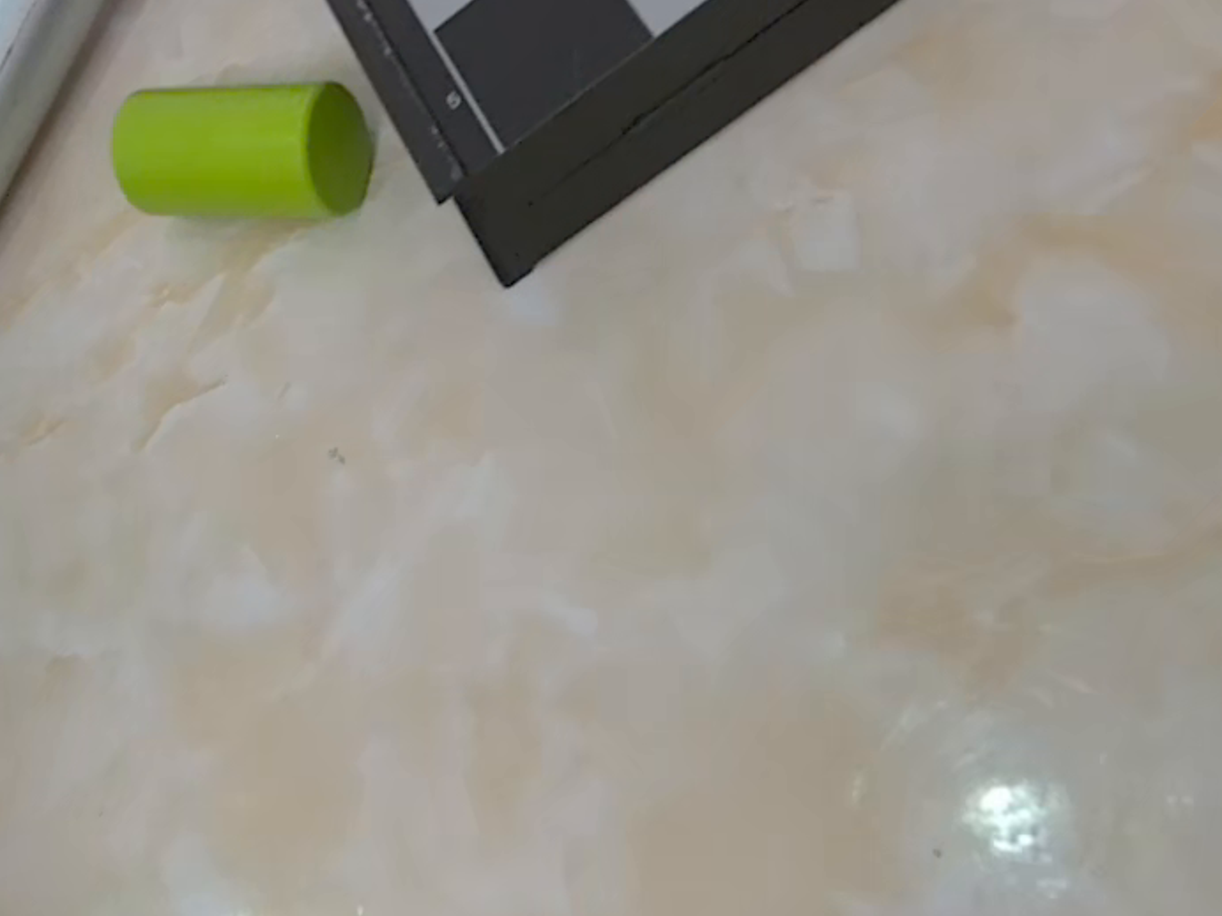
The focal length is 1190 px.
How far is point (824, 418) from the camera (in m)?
0.234
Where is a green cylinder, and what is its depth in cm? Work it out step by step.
Pixel: (216, 152)
Endpoints: (114, 151), (370, 151)
Size in the image = 370 - 114 = 256 px
Actual size: about 6.3 cm
Distance from the camera = focal length * actual size / size in the image = 1190 * 6.3 / 256 = 29.3 cm
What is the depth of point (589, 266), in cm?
26.6
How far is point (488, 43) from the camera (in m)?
0.247
